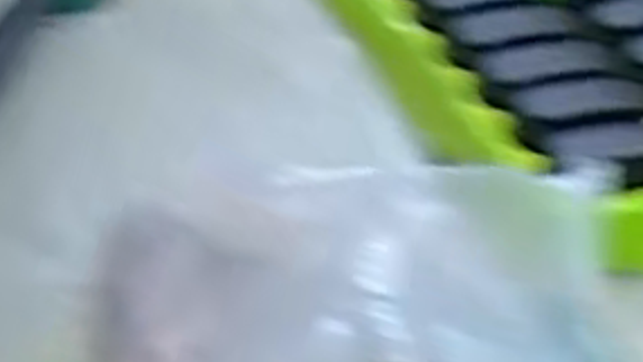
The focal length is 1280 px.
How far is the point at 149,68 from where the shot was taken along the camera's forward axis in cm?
57.2

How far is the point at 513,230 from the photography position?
0.452m

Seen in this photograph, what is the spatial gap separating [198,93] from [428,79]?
0.100 metres

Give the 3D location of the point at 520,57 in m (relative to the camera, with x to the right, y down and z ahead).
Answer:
(0.083, -0.051, 0.526)

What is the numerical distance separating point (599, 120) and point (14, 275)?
9.03 inches

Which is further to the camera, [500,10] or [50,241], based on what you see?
[500,10]

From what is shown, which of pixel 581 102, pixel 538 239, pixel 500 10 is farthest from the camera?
pixel 500 10

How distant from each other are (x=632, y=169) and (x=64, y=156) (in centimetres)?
22.6

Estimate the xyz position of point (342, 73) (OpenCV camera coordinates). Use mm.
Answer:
(9, -47, 556)

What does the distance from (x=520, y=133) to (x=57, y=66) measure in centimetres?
21.1

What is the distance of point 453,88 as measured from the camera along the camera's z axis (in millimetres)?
528

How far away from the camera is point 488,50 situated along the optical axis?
1.716ft

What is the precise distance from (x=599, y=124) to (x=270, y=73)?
150mm

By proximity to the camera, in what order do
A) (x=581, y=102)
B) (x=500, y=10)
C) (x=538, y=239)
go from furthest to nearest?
(x=500, y=10) > (x=581, y=102) > (x=538, y=239)

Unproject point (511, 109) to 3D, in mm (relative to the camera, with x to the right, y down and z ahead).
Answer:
(77, -29, 512)

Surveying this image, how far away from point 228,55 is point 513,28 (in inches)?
5.10

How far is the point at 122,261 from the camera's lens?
47.3cm

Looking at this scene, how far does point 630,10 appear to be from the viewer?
0.571m

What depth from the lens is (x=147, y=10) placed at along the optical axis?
0.605m

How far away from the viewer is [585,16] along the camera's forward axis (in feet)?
1.838

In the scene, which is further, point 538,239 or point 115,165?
point 115,165

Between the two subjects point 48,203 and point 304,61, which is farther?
point 304,61

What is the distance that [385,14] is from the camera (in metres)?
0.582
